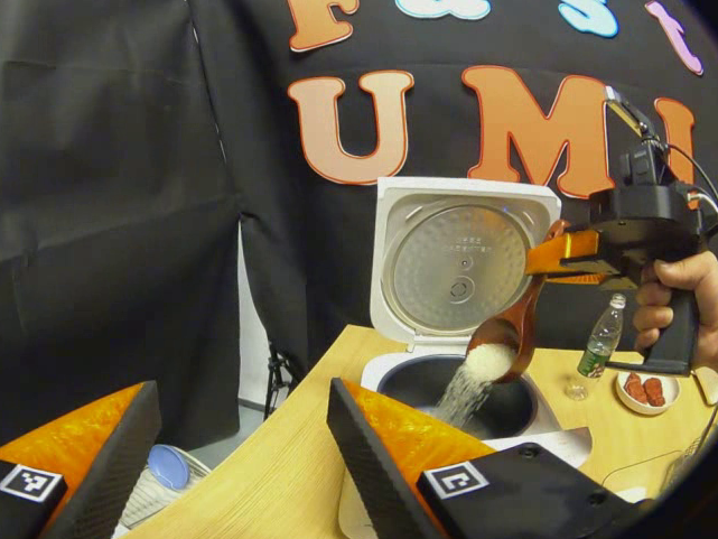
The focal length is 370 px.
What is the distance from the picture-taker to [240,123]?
93.3 centimetres

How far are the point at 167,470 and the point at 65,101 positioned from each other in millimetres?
1211

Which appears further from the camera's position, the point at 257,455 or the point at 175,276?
the point at 175,276

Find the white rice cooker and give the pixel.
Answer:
(454, 374)

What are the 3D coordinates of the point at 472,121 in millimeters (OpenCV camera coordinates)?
(283, -359, 730)

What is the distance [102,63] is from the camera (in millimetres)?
488

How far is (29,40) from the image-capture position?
29.8 centimetres

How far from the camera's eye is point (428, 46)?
27.48 inches

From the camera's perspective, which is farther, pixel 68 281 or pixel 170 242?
pixel 170 242

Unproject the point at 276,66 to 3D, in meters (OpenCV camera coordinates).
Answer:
(-0.191, -0.658, 0.858)

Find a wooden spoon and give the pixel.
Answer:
[510, 341]

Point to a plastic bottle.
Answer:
(602, 337)

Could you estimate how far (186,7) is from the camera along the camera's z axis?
77.2 centimetres

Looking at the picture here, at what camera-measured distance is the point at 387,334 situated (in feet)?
1.676

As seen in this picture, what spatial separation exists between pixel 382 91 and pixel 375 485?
884 mm

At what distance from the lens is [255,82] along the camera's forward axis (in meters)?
0.897

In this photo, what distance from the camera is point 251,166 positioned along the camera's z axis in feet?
3.239

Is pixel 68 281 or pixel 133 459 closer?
pixel 133 459

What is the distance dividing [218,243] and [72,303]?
0.510 m

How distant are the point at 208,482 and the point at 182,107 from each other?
0.958 meters
